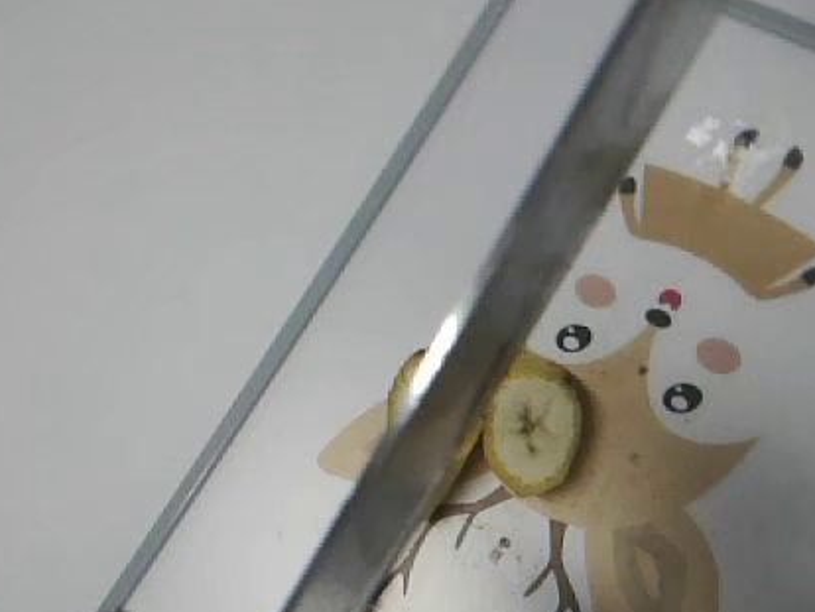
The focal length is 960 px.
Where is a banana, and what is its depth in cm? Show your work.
Pixel: (530, 437)
Edges: (512, 491), (554, 364)
Apparent size = √((554 - 512)² + (491 - 364)²) = 134 px
Actual size ≈ 4.1 cm
Distance from the camera = focal length × actual size / apparent size = 960 × 4.1 / 134 = 29.4 cm
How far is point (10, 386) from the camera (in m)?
0.382
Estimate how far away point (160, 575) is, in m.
0.347
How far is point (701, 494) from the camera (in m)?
0.300
